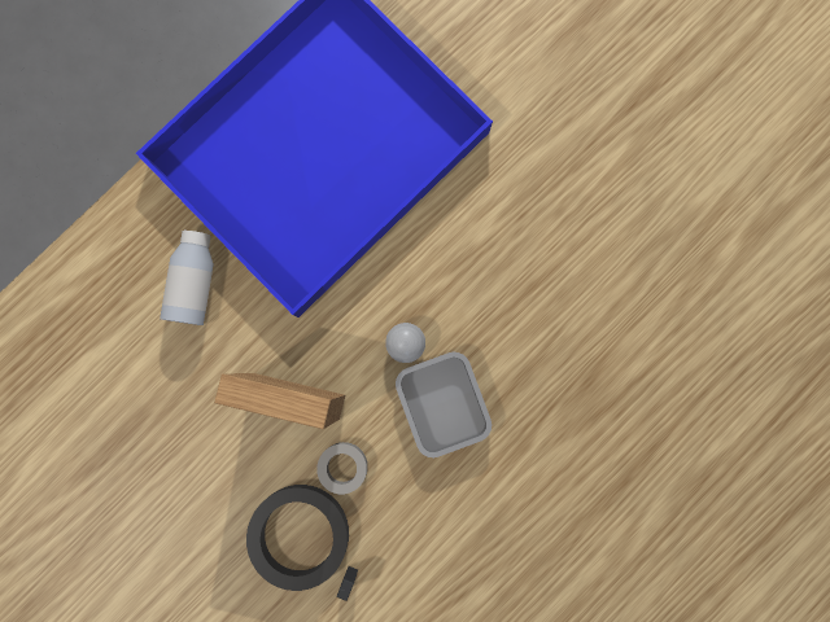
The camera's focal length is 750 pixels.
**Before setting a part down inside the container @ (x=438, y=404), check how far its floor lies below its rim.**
0.8in

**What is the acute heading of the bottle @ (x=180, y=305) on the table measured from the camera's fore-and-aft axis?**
12°

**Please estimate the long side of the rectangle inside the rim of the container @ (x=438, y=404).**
3.4in

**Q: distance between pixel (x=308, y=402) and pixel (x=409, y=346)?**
5.6in

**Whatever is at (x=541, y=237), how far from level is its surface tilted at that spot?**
0°

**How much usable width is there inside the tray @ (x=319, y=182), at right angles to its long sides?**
9.2in

